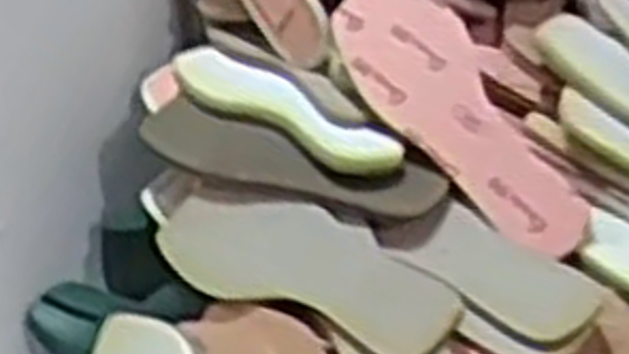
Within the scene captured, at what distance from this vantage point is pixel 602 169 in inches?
38.13

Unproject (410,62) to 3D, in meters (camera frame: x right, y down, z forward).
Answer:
(0.063, -0.075, 0.990)

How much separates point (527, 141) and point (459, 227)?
3.20 inches

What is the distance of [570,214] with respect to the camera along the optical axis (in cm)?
94.6

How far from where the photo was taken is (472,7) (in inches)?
40.71

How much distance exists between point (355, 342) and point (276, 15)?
0.272m

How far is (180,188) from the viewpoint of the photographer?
1053 mm

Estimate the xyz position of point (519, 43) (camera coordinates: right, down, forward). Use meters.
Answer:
(0.138, -0.090, 1.024)

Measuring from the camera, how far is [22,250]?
1.105 m

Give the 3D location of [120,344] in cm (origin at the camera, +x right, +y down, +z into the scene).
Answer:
(-13.5, 11.6, 104.1)

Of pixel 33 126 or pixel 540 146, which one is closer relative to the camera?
pixel 540 146

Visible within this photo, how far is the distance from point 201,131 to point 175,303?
0.123 metres

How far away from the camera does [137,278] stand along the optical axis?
43.99 inches

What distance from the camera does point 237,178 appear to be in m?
1.006

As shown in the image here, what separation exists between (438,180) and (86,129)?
0.316 metres

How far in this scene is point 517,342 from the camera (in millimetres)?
881

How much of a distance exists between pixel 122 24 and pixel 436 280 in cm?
37.3

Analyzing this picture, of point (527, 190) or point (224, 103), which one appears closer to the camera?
point (527, 190)

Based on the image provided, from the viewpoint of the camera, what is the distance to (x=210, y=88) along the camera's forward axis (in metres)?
1.072

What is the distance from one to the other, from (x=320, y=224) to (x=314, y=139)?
0.069m

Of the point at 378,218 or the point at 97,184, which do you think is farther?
the point at 97,184
